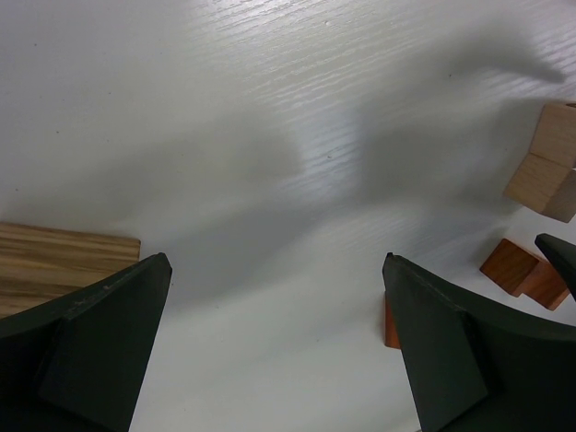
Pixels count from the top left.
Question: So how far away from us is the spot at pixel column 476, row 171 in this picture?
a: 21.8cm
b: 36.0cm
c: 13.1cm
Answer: a

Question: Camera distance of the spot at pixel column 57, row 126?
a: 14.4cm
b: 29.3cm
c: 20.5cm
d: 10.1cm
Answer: a

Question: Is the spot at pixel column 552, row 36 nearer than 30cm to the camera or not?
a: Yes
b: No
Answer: a

